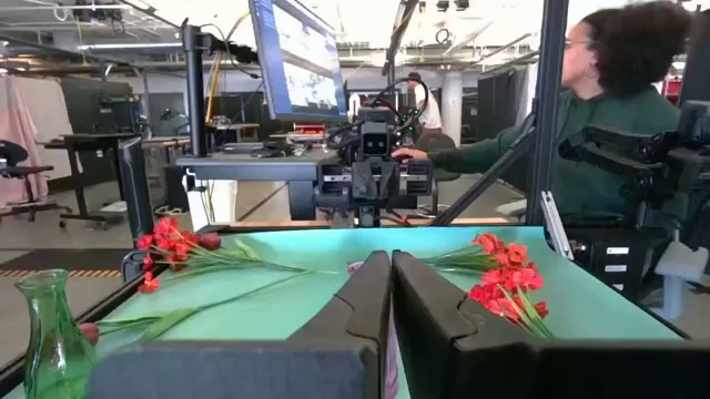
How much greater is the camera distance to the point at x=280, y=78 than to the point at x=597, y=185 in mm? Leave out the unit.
213
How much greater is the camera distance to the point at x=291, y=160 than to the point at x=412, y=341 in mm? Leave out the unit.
983
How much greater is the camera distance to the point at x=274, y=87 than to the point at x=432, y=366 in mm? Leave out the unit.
952
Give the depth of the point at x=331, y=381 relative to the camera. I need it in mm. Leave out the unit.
36
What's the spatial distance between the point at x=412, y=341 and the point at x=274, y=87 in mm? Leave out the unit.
1036
